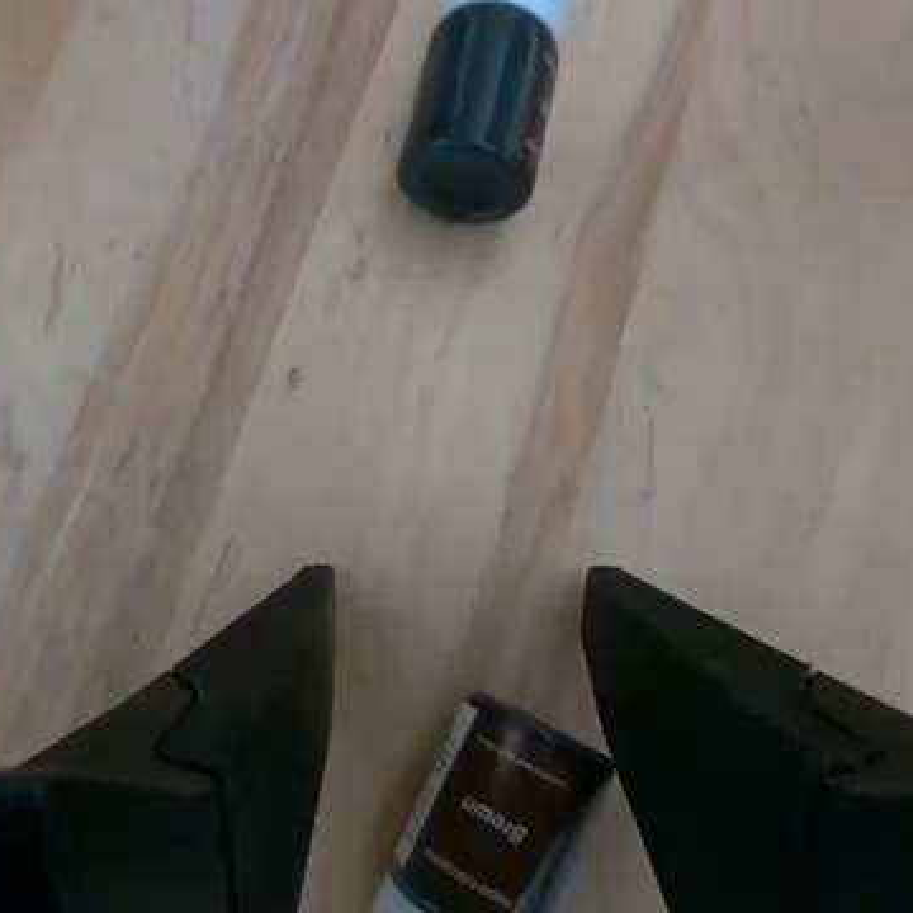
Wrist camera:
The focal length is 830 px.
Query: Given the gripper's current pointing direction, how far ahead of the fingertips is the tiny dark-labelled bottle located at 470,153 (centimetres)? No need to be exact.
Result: 1
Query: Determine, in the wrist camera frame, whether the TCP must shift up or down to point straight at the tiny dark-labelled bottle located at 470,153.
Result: up
